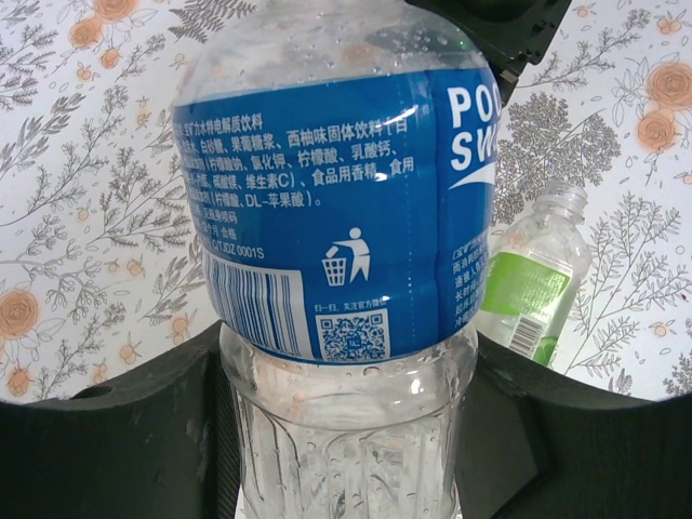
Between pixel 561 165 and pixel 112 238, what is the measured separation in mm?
367

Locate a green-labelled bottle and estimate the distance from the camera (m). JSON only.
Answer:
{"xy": [528, 287], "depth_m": 0.260}

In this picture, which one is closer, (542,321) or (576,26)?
(542,321)

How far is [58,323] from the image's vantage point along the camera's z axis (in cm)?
34.4

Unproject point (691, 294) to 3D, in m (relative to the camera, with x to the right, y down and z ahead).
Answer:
(0.254, 0.025, 0.304)

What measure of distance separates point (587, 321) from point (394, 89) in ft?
1.012

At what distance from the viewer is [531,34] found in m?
0.235

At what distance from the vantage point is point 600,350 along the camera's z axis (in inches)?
11.96

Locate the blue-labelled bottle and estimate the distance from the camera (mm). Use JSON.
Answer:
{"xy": [335, 205], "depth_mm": 66}

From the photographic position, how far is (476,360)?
0.096 metres

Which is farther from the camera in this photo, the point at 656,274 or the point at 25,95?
the point at 25,95

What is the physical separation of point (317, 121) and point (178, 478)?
0.069 meters

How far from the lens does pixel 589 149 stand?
328mm

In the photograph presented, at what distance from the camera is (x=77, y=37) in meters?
0.386

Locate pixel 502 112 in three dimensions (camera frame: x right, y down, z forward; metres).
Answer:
(0.129, -0.119, 0.339)

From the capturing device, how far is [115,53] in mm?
380

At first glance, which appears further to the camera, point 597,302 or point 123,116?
point 123,116

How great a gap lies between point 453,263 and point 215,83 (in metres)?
0.051

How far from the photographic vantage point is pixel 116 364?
1.095 ft
